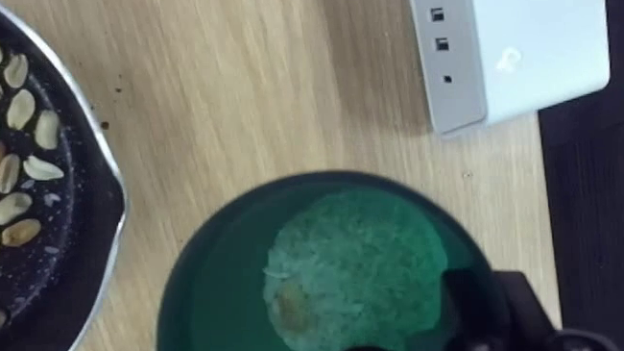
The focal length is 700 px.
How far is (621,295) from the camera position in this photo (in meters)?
1.68

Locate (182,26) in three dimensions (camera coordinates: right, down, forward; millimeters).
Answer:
(-57, -65, 324)

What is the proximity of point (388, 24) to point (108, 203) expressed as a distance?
0.575ft

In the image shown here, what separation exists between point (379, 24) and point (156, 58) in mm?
114

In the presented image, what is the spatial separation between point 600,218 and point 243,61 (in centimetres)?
145.5

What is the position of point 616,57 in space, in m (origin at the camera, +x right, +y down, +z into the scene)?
(0.670, -0.260, 1.531)

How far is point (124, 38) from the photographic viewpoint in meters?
0.32

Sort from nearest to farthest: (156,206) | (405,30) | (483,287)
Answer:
(483,287), (156,206), (405,30)

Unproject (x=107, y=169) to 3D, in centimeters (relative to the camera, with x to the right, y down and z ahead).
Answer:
(-7.1, -0.2, 25.3)

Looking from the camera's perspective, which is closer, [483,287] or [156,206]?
[483,287]

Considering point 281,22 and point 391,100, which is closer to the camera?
point 281,22

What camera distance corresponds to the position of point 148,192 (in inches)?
12.99

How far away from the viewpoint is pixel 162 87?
0.33 meters

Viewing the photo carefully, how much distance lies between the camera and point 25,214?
30.6 centimetres

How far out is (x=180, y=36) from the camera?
1.063 ft

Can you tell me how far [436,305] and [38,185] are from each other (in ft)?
0.66

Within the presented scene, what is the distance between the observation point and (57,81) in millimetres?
271

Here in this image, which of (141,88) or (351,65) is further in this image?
(351,65)

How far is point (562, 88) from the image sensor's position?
34.8 centimetres

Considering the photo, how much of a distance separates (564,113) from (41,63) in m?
1.39

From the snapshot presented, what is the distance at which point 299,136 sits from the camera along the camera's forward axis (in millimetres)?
357

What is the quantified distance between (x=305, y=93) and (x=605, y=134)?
1.38 metres

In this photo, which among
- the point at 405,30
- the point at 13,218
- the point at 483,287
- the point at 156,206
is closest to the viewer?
the point at 483,287
